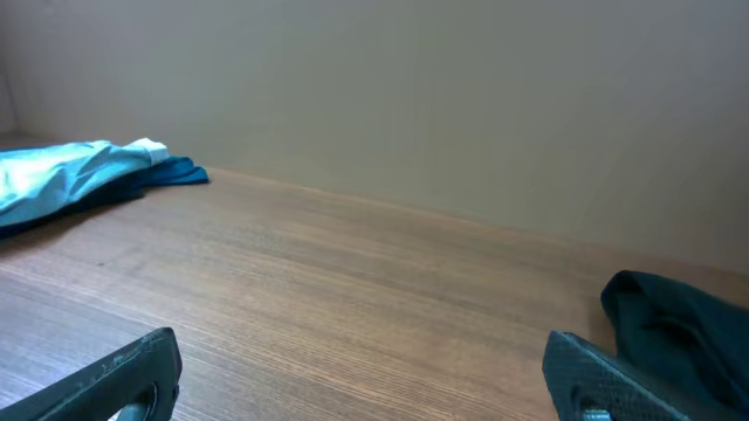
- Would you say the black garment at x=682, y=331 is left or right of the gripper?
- Easy: right.
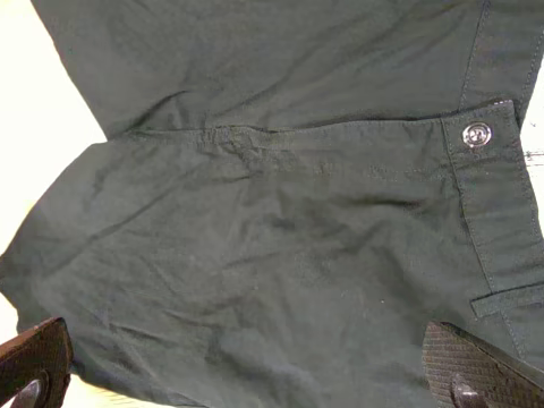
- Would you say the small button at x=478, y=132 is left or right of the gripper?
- Easy: right.
